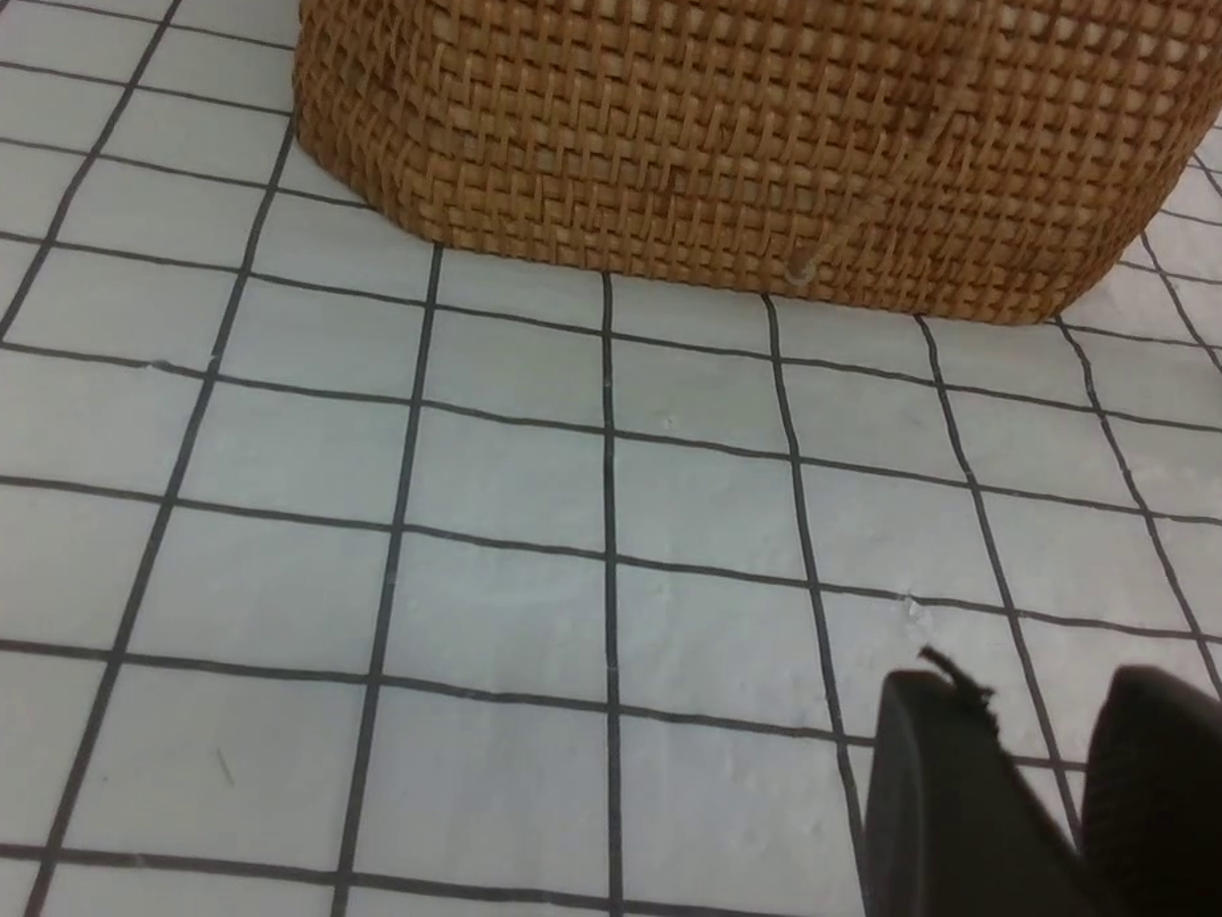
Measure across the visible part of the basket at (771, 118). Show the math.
Real span ≈ 25.4 cm
Opposite edges: (298, 142), (1201, 142)
Span in pixels = 1201 − 298 = 903 px
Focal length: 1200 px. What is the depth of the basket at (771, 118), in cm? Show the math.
Depth = focal length × real span / span in pixels = 1200 × 25.4 / 903 = 33.8 cm
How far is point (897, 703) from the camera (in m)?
0.108
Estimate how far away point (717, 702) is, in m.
0.244
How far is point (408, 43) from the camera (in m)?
0.301
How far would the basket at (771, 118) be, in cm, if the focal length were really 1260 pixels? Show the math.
Depth = focal length × real span / span in pixels = 1260 × 25.4 / 903 = 35.4 cm
